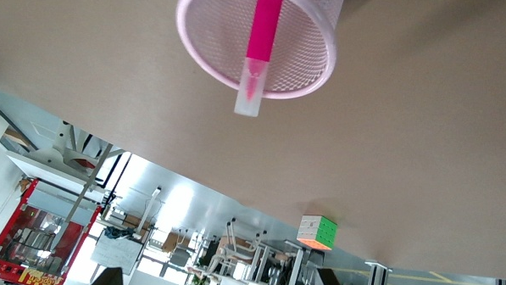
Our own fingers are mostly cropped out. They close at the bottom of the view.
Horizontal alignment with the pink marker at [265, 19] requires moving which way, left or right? Should be right.
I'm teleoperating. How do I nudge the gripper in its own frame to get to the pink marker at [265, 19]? Shift 0.9 inches right, 5.3 inches up and 1.4 inches forward.
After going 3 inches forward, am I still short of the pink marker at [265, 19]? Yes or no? No
